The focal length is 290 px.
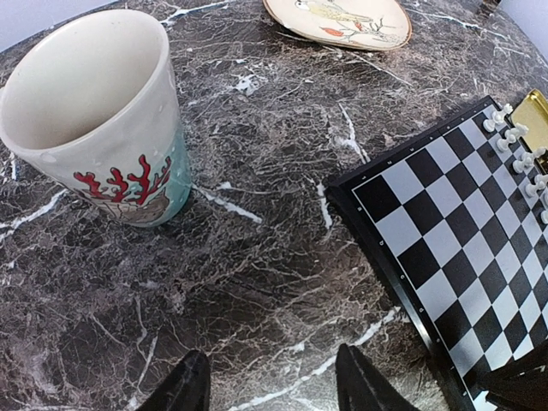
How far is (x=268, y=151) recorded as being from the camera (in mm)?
252

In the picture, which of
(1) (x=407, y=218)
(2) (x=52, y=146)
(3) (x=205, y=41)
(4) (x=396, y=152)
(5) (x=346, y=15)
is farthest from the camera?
(5) (x=346, y=15)

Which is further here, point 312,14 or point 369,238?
point 312,14

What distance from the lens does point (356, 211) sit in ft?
0.725

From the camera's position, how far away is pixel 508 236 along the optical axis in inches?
8.80

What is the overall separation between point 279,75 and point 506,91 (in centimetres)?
36.0

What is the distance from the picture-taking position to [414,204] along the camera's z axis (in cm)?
22.7

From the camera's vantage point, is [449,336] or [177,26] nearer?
[449,336]

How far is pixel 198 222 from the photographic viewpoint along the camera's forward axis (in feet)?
0.746

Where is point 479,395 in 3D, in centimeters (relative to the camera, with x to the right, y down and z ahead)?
(18.7, 16.6, 17.3)

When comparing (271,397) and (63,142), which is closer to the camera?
(63,142)

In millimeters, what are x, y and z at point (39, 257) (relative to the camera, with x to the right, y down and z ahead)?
(-202, 45, 206)

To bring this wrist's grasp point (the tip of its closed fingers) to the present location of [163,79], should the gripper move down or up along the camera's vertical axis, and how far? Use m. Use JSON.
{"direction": "up", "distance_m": 0.108}

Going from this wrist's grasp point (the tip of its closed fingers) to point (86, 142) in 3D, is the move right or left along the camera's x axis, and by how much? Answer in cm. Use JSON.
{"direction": "left", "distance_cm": 7.0}

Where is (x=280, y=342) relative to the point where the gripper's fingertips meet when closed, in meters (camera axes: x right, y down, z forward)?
(0.008, 0.046, 0.109)

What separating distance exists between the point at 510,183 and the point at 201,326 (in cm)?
33.9

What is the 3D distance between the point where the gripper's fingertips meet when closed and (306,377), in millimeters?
128

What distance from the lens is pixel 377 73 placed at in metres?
0.296

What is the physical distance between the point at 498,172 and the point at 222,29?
0.354 meters

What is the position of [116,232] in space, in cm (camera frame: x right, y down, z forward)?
(-12.4, 2.1, 21.9)

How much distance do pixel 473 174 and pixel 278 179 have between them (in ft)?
0.650

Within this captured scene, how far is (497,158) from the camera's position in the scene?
0.831 ft

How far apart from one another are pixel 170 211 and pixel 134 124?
111 millimetres

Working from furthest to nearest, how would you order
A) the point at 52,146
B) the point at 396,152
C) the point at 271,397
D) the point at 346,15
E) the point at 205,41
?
the point at 346,15 > the point at 205,41 > the point at 396,152 > the point at 271,397 > the point at 52,146

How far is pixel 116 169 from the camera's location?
0.121m

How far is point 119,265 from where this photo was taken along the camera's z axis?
21.1cm

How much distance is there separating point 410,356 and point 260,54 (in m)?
0.328
